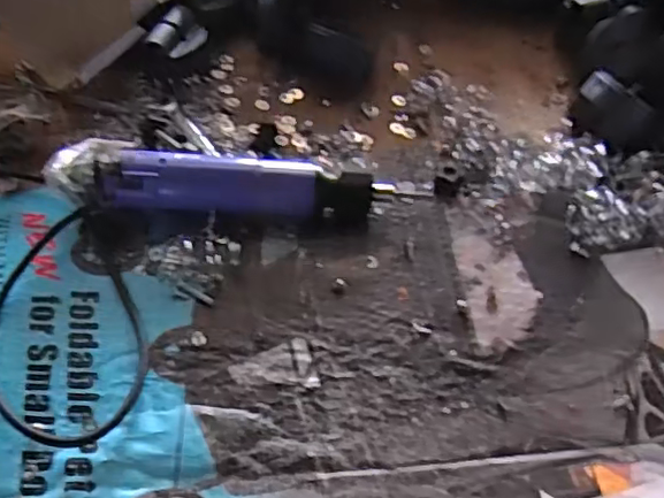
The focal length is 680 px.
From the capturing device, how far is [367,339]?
46.4 cm

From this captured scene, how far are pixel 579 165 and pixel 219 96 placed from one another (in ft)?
0.996

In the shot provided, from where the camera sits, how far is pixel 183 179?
19.51 inches

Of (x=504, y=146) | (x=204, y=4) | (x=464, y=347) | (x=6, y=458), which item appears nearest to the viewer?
(x=6, y=458)

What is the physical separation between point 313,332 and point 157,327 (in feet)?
0.352

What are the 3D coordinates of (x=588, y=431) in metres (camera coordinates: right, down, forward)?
(0.156, 0.113, 0.439)

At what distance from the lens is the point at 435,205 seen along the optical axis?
0.537 m

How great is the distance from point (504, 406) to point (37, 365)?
30.6 centimetres

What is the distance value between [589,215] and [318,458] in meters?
0.261

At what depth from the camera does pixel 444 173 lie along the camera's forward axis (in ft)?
1.814

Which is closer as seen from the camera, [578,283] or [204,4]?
[578,283]

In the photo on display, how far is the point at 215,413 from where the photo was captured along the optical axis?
0.426m

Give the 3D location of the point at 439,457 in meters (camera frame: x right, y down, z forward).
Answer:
(0.064, 0.127, 0.423)

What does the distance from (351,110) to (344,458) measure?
1.013 feet

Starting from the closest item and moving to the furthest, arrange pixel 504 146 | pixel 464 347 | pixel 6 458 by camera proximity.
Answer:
1. pixel 6 458
2. pixel 464 347
3. pixel 504 146

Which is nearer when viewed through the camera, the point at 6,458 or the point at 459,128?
the point at 6,458

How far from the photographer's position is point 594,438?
1.435 ft

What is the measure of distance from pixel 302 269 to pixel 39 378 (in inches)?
7.70

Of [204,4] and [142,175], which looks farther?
[204,4]

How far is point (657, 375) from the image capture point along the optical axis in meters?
0.461

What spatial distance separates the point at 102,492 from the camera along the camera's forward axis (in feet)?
1.284

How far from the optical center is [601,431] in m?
0.440

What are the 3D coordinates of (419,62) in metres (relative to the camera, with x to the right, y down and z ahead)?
(0.079, -0.172, 0.651)
